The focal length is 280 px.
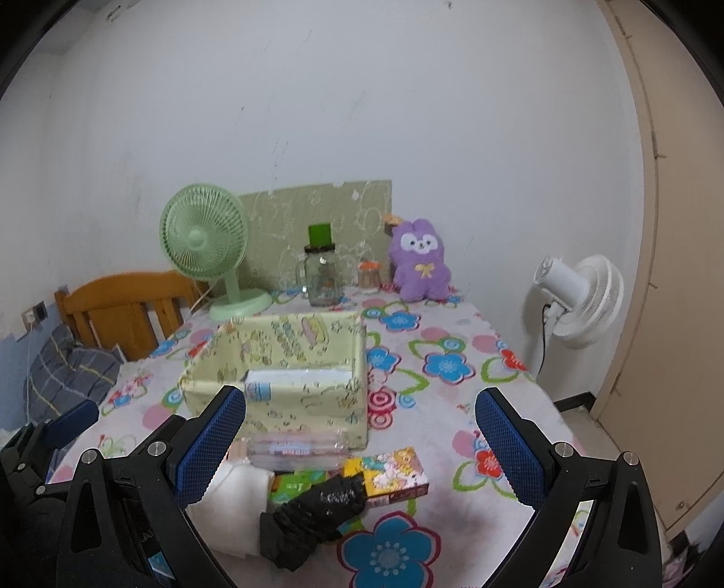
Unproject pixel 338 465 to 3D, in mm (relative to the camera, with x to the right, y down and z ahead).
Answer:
(-19, 139, 223)

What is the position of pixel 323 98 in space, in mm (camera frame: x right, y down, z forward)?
(-95, -547, 564)

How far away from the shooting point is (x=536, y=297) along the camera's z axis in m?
0.798

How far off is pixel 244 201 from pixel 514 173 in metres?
0.768

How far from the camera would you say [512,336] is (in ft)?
2.806

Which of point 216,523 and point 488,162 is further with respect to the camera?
point 488,162

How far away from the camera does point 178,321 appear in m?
0.777

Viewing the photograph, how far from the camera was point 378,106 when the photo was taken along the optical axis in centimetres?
57.9

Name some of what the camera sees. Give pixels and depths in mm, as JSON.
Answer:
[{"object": "white floor fan", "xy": [579, 303], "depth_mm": 587}, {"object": "colourful box", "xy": [389, 471], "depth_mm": 222}, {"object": "purple plush bunny", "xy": [421, 263], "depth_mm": 621}, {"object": "black rolled cloth", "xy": [312, 516], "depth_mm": 169}, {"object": "green box", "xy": [296, 486], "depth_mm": 210}, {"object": "white rolled cloth", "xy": [226, 502], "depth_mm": 174}]

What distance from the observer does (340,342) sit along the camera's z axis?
0.380 m

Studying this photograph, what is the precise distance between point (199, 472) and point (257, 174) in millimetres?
745

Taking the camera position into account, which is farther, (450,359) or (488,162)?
(488,162)

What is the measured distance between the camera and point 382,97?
566mm

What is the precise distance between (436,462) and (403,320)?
0.332 meters

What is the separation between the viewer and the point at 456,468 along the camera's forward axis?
239 mm

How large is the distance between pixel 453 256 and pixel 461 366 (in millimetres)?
434

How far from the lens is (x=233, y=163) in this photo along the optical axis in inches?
24.60

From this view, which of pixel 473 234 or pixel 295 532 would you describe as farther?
pixel 473 234
